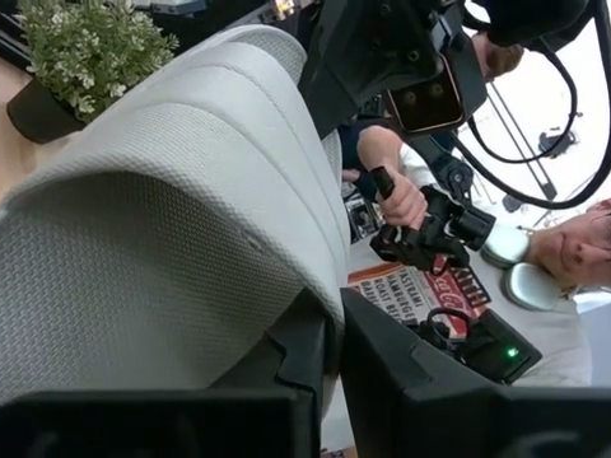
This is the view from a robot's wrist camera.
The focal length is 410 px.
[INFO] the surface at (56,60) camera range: 0.455 meters
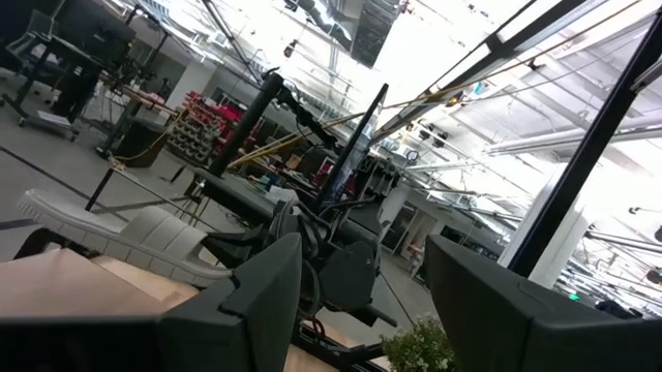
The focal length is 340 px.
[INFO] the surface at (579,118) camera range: 3.315 meters
